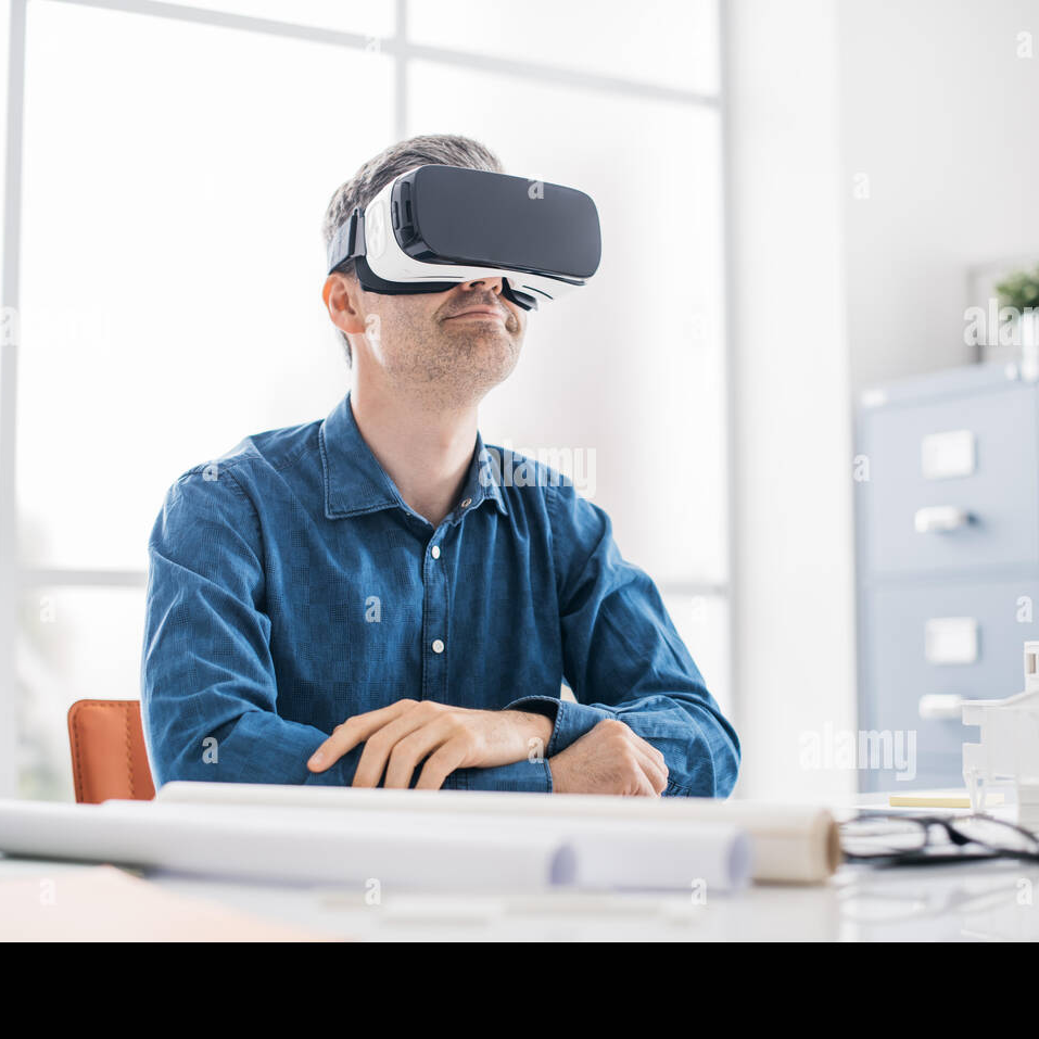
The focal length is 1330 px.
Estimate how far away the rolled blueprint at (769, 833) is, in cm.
67.5
